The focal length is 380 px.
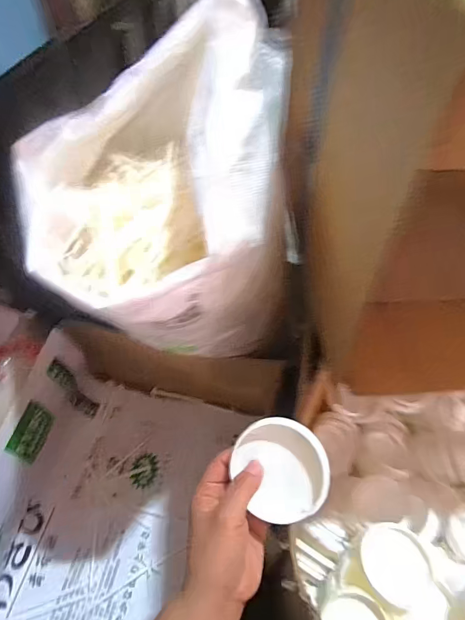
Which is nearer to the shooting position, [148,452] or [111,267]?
[111,267]

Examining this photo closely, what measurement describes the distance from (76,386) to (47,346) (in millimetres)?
151

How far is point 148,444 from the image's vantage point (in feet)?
2.646

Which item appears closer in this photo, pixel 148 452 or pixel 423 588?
pixel 423 588

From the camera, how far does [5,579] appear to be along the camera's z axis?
0.650m

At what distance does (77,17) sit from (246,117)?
1.464ft

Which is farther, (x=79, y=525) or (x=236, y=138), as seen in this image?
(x=79, y=525)

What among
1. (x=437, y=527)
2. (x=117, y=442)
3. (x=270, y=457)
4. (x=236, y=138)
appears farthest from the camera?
(x=117, y=442)

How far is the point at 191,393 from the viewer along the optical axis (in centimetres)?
87.4

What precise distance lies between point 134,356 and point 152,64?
1.872 ft

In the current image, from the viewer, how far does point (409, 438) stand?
60.2cm

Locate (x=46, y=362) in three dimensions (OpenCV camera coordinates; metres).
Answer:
(-0.327, 0.093, 0.670)

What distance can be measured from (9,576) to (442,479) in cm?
72.5

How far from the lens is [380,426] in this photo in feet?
2.005

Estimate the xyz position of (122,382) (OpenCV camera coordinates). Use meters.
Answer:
(-0.249, 0.165, 0.864)

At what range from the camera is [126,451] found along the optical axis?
79.2cm

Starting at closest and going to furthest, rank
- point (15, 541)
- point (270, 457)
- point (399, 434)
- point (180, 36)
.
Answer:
point (270, 457) < point (180, 36) < point (399, 434) < point (15, 541)

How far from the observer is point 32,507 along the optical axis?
702mm

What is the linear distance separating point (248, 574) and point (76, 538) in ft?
1.761

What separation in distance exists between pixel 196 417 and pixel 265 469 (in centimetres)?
54.0

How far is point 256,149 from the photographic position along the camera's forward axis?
1.380 ft

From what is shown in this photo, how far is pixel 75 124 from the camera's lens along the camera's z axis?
465mm

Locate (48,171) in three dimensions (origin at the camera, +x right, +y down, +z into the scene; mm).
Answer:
(-224, -168, 462)
